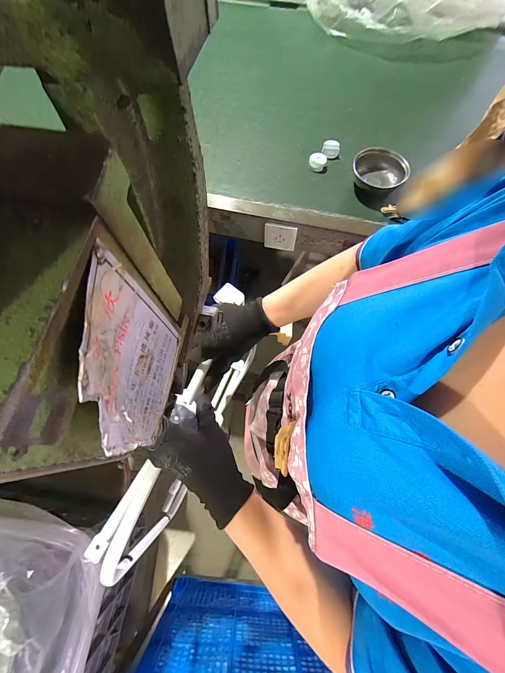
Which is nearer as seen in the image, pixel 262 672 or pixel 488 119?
pixel 488 119

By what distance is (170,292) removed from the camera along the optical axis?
15.7cm

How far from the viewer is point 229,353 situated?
390 mm

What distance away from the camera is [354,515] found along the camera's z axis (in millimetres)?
178

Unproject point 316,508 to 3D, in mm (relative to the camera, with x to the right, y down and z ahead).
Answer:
(47, 128, 200)

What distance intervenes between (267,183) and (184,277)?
678 mm

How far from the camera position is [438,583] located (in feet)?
0.475

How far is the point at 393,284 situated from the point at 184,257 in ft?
0.556

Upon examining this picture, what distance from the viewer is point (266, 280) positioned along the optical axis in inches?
68.89

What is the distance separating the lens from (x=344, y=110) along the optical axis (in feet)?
2.790

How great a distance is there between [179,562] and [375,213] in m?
1.551

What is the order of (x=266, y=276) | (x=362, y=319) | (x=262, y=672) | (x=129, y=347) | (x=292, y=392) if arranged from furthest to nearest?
(x=266, y=276) → (x=262, y=672) → (x=292, y=392) → (x=362, y=319) → (x=129, y=347)

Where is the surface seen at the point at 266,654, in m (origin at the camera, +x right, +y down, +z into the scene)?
(0.038, 0.892, 0.755)

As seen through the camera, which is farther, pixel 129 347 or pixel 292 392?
pixel 292 392

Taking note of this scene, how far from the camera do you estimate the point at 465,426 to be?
0.526 ft

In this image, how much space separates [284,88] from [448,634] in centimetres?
134.7

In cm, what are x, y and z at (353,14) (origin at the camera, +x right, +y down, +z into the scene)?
(33.5, -106.7, 89.1)

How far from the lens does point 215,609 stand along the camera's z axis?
0.922m

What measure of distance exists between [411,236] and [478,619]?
0.306 meters

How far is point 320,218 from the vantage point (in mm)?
702

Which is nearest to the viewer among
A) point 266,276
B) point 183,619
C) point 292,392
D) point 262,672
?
point 292,392

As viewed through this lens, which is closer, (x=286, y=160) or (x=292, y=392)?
(x=292, y=392)

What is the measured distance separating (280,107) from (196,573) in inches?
75.54
